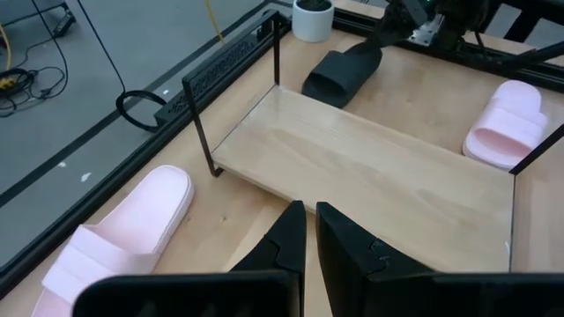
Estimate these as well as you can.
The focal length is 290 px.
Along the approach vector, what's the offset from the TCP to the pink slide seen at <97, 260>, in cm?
around 15.4 cm
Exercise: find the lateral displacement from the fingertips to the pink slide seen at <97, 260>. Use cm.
left 21.4 cm
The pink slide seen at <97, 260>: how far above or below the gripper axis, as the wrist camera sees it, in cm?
down 15.0 cm
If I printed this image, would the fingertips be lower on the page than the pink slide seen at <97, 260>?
no
